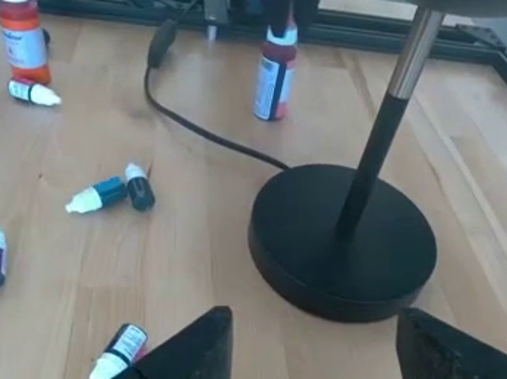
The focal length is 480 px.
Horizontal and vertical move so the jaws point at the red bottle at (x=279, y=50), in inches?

left: 0.2, then up: 3.1

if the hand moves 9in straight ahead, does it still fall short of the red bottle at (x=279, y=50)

Yes

